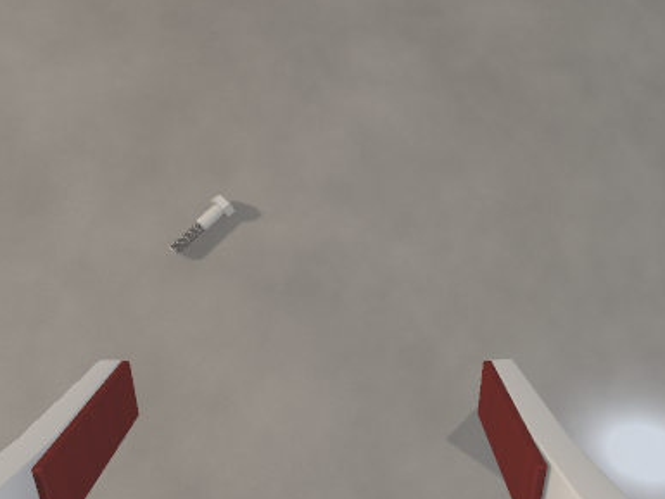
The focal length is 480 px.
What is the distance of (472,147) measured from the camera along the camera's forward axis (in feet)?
0.818

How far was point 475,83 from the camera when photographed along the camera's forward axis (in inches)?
10.26

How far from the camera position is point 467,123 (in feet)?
0.830

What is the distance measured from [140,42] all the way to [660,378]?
0.305 metres

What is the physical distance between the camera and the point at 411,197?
237 millimetres

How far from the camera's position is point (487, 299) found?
0.227m

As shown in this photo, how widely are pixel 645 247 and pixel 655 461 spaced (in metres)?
0.107

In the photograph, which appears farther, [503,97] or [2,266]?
[503,97]

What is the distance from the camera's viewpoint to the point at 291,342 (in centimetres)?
21.0

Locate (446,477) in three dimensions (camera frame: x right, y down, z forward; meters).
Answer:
(0.050, 0.099, 0.202)

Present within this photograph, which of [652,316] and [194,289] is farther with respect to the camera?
[652,316]

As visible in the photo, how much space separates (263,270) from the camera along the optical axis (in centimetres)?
21.7

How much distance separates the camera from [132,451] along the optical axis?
0.190 m

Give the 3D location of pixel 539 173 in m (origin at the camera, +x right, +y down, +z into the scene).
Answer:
(0.110, -0.040, 0.250)

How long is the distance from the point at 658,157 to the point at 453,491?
215 millimetres

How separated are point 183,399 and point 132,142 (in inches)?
4.67
